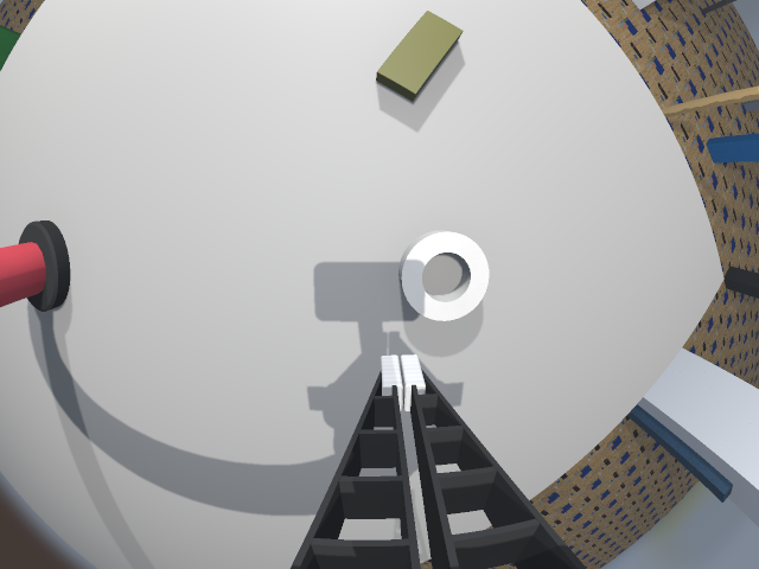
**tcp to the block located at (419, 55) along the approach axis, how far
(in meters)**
0.086 m

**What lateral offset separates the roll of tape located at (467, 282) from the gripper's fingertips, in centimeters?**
right 5.1 cm

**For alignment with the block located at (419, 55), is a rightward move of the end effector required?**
yep

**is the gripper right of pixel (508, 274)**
nope

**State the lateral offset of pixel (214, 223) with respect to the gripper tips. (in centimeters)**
left 12.3 cm

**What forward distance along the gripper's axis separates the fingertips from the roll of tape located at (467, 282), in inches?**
3.0 in

